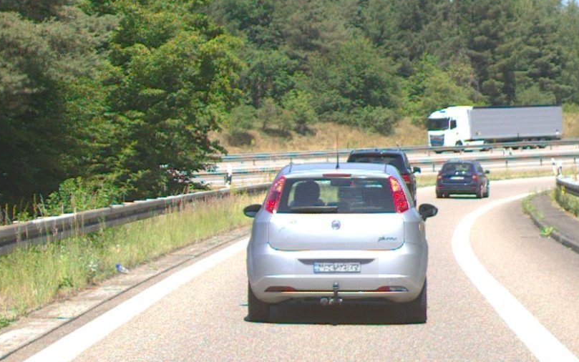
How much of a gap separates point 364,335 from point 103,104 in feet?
114

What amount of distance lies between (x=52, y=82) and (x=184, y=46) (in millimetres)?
11679

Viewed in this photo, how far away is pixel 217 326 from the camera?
71.4 feet

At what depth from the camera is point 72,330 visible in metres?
20.7

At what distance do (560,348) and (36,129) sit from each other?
112 ft

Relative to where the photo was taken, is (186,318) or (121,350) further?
(186,318)

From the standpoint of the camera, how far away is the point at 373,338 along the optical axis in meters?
20.5

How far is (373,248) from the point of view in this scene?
21126mm

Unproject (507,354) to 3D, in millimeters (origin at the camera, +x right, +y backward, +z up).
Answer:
(1696, -19068, -1342)

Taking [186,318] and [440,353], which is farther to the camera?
[186,318]

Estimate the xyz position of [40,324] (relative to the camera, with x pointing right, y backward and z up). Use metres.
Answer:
(-2.18, -21.49, -1.25)

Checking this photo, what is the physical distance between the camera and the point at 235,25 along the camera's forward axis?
7112cm

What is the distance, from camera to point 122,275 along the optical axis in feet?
95.7

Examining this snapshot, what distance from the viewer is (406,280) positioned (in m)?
21.1

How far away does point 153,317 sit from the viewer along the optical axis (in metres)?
22.8

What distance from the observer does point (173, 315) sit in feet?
75.8

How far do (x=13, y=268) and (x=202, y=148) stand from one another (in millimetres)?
42543

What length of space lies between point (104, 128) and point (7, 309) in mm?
31432

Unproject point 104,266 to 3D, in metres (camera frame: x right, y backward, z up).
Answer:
(-2.09, -27.83, -0.97)

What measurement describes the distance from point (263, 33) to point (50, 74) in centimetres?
2380
